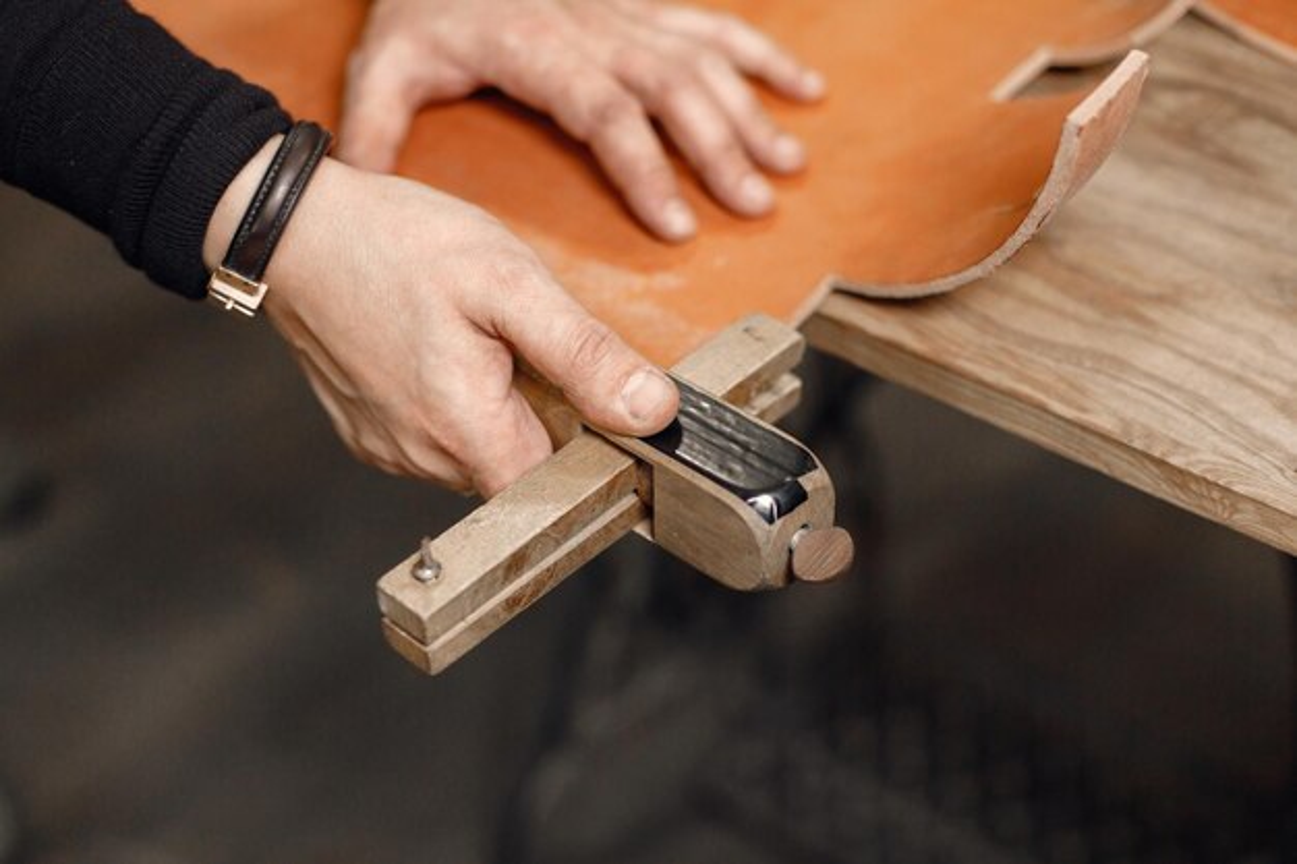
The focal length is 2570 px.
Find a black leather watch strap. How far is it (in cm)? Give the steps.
Position in the image: (268, 218)
Edge pixels: (226, 307), (313, 123)
Size in the image = √((313 - 226)² + (307 - 123)²) = 204 px
Real size ≈ 6.3 cm
Depth = focal length × real size / size in the image = 2570 × 6.3 / 204 = 79.4 cm
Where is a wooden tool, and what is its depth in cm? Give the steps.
Position in the image: (645, 492)
Edge pixels: (384, 616), (790, 438)
Size in the image = √((790 - 384)² + (616 - 438)²) = 443 px
Real size ≈ 12.3 cm
Depth = focal length × real size / size in the image = 2570 × 12.3 / 443 = 71.4 cm
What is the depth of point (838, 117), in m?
0.880
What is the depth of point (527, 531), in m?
0.706
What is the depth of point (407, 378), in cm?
78.3
